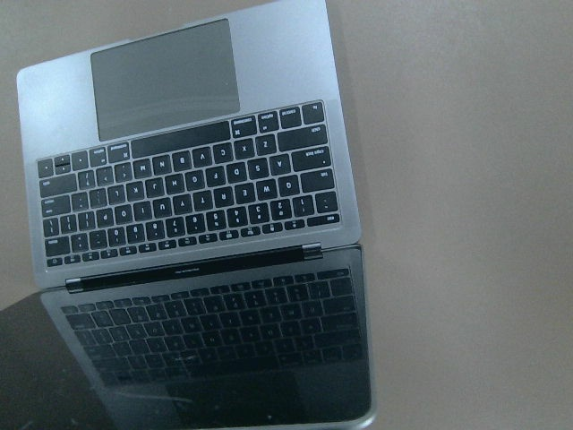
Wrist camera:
The depth of the point at (141, 181) is 36.7 centimeters.
The depth of the point at (354, 69) is 34.4 centimeters.
The depth of the point at (245, 124) is 35.1 centimeters.
The depth of the point at (380, 270) is 33.2 centimeters.
The depth of the point at (339, 199) is 33.3 centimeters.
The depth of the point at (222, 129) is 35.5 centimeters.
The camera is separated from the point at (163, 37) by 37.1 centimeters.
